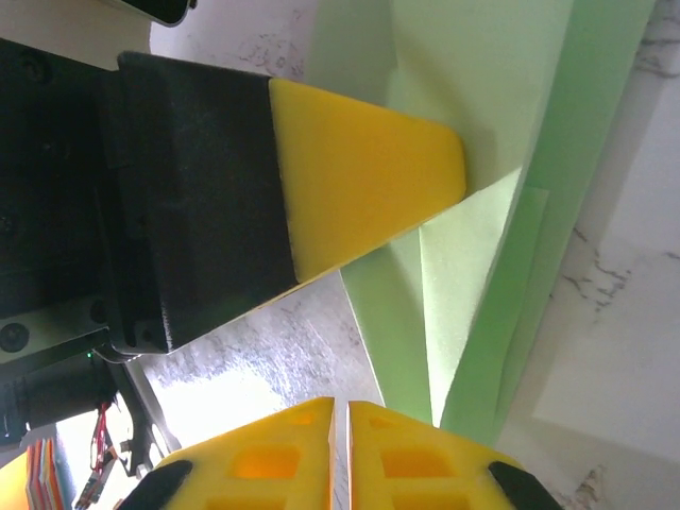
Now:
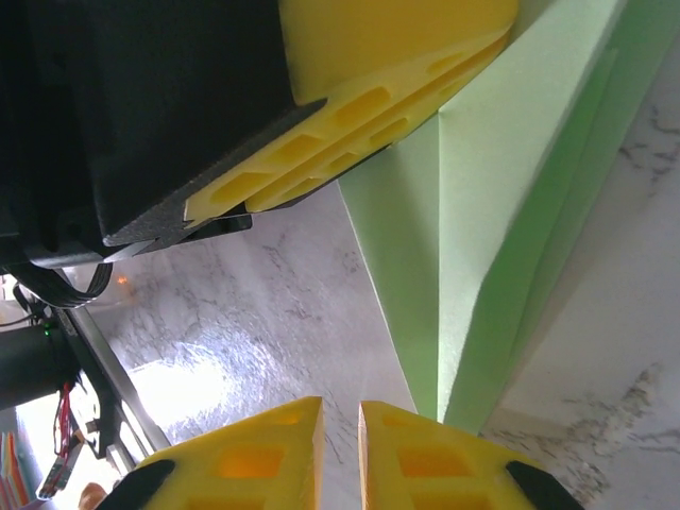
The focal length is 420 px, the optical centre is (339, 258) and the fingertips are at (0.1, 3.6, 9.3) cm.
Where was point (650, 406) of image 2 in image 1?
[597, 501]
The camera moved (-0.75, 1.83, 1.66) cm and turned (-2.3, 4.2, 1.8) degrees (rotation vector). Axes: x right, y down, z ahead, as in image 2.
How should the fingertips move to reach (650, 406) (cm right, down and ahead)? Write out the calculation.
In image 1: (597, 501)
Lens distortion: small
With the camera's turn undone = (597, 501) rotated by (2.3, -4.2, -1.8) degrees = (558, 463)
Parallax in x = 558 − 650 = -92 px
Pixels from centre = 558 − 339 = 219 px
Depth = (focal length × move right − pixels from centre × move ahead) / parallax = (420 × (-0.75) − 219 × 1.66) / (-92) = (-315 − 363.54) / (-92) = -678.54 / (-92) = 7.4 cm
Right of the camera = (x − centre x) × depth / focal length = (650 − 339) × 7.4 / 420 = 5.5 cm
Down from the camera = (y − centre y) × depth / focal length = (406 − 258) × 7.4 / 420 = 2.6 cm
From the fingertips = (right, down, depth) − fingertips = (5.5, 2.6, 7.4) − (0.1, 3.6, 9.3) = (5.4, -1.0, -1.9) cm
Would the fingertips close on that exact spot? no
